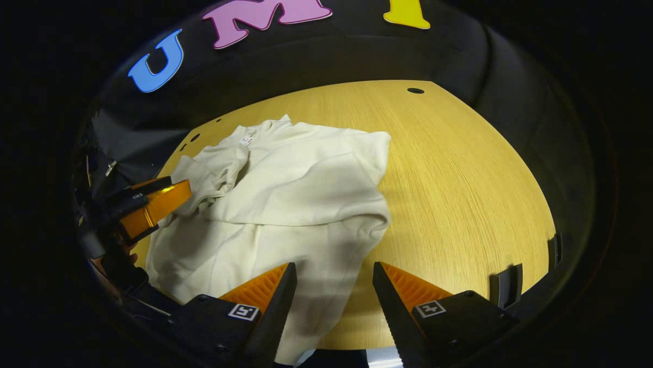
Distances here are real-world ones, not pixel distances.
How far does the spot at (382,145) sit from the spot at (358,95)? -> 31.0 centimeters
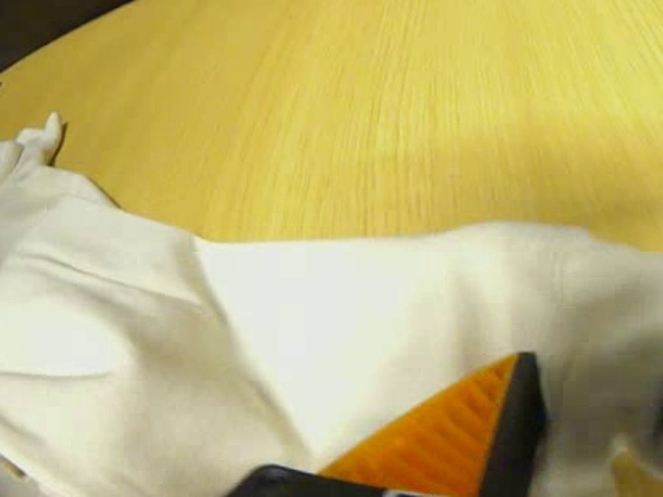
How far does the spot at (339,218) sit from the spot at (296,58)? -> 14.7 centimeters
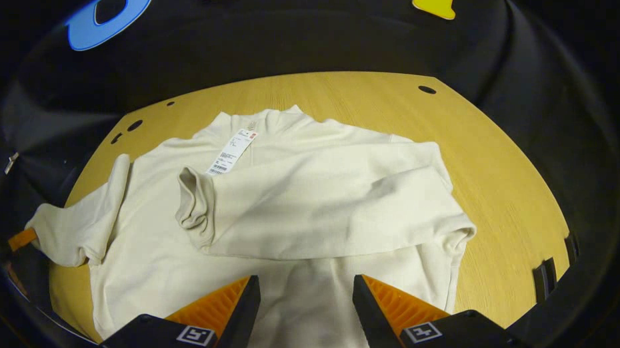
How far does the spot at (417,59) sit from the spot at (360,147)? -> 53.2 centimeters
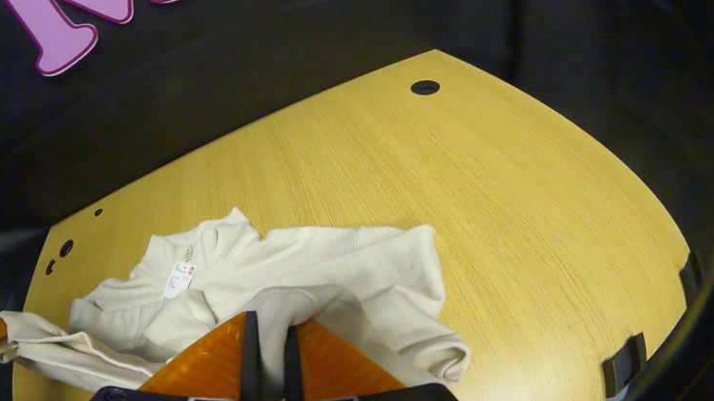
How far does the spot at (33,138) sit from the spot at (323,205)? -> 53.1 centimeters
